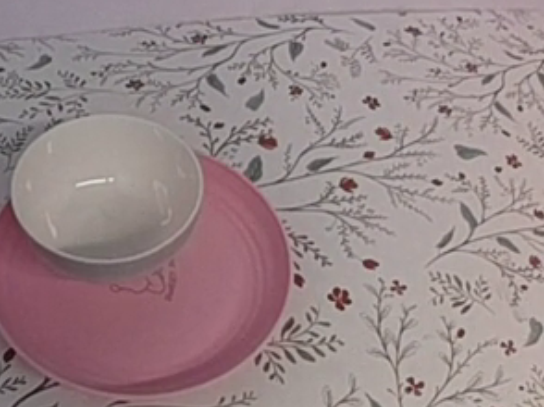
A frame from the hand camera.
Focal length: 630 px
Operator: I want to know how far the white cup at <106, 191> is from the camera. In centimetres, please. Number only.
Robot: 41.0
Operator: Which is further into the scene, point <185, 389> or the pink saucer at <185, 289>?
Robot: pink saucer at <185, 289>
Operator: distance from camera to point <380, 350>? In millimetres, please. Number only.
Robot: 407
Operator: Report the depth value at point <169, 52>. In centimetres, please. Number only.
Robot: 56.5
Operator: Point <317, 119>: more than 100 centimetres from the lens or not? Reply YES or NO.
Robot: NO.
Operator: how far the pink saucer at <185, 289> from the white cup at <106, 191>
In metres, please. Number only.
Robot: 0.084
